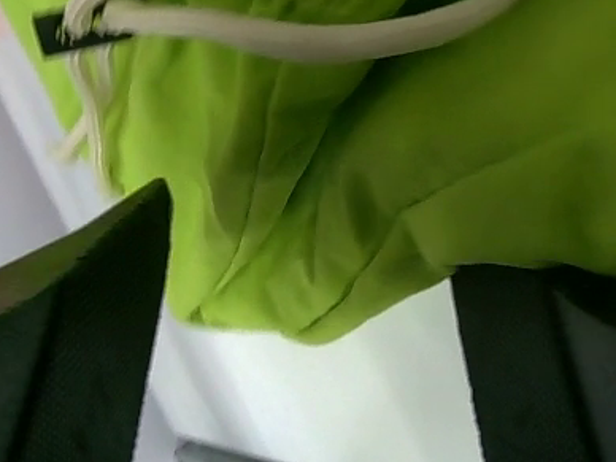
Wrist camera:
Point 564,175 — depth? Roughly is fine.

12 centimetres

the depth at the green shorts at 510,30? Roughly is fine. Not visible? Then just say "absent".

12 centimetres

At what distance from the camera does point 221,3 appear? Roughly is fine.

13 centimetres

